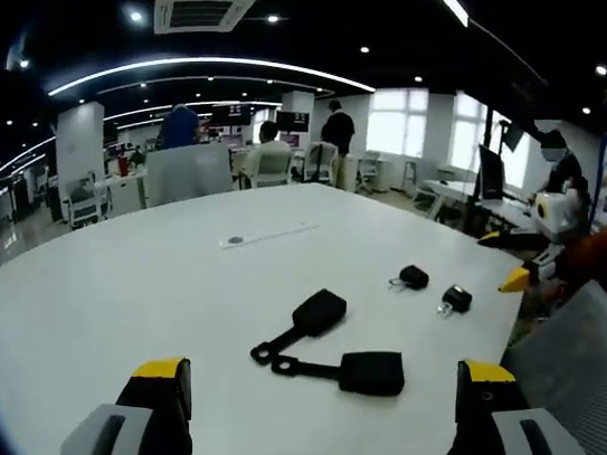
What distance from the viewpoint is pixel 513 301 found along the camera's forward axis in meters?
0.33

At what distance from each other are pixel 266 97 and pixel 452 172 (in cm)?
513.8

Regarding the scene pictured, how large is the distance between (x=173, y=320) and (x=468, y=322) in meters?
0.47

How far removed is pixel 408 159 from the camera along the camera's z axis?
14.095ft

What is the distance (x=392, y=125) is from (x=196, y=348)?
5.42 m

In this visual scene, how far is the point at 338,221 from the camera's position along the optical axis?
70.9 centimetres

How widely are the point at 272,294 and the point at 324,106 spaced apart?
6.52m

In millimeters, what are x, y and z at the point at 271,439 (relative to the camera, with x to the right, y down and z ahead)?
(-36, 197, 154)

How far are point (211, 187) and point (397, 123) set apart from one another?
15.393 feet

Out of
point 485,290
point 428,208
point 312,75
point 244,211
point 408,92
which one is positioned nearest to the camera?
point 485,290

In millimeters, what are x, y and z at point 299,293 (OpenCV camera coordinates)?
(-8, 108, 379)

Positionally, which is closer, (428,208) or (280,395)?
(280,395)

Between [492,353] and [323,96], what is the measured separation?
22.514 feet

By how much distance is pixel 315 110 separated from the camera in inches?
241.39

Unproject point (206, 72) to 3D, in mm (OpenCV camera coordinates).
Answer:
(-2088, -3294, 3898)

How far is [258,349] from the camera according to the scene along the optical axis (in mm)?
261

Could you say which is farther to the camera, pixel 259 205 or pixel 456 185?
pixel 456 185

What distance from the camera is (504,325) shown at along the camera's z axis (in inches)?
10.79

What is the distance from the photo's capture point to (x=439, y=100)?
3619 millimetres

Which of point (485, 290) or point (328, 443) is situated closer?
point (328, 443)

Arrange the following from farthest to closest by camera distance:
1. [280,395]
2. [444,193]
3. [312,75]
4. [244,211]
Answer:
[312,75] → [444,193] → [244,211] → [280,395]

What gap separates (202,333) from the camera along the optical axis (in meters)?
0.28

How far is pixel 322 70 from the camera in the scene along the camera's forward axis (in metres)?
4.13
